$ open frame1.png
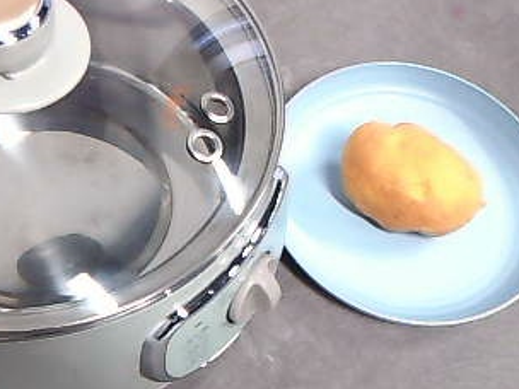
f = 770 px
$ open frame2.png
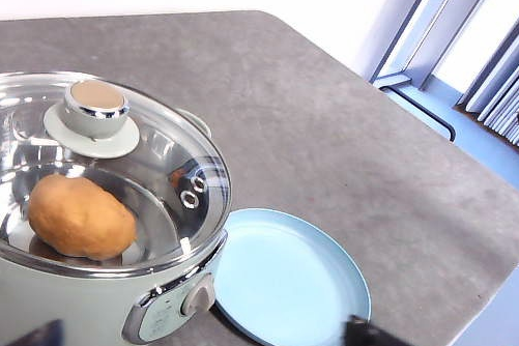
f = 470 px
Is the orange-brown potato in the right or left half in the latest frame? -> left
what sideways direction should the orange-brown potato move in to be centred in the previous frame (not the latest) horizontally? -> left
